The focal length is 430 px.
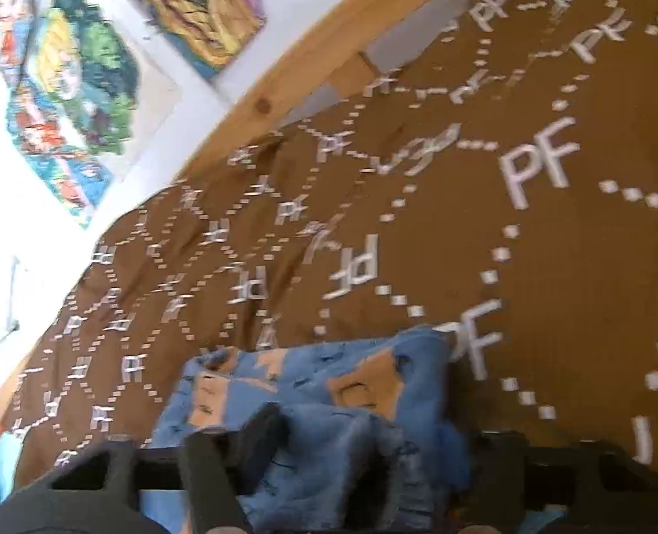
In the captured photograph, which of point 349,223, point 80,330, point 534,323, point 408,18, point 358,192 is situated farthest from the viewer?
point 80,330

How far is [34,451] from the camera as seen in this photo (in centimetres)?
38.4

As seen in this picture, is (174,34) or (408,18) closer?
(408,18)

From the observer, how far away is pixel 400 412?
0.121 metres

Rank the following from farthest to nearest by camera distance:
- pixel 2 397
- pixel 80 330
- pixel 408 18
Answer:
pixel 2 397 → pixel 80 330 → pixel 408 18

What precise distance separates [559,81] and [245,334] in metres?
0.269

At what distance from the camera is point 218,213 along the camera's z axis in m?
0.461

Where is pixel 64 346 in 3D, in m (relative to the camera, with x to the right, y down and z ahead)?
(-0.330, 0.090, 0.458)

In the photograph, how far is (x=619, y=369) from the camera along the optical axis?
99 millimetres

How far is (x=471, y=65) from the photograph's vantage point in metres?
0.287

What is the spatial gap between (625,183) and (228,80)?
21.88 inches

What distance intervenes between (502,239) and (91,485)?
145 mm

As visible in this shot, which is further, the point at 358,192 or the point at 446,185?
the point at 358,192

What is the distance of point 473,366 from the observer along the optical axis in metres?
0.142

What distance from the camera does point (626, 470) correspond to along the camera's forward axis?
6.5 centimetres

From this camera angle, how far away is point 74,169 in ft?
2.618

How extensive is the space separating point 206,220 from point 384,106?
22.5 centimetres

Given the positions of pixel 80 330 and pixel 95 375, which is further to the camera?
pixel 80 330

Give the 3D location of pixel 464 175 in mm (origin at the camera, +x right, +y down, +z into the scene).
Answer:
(56, -39, 171)

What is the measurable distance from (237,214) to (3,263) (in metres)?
1.385

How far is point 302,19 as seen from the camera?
18.58 inches

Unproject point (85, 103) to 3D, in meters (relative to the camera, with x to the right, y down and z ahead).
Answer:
(-0.452, -0.314, 0.673)

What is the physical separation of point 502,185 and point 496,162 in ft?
0.040
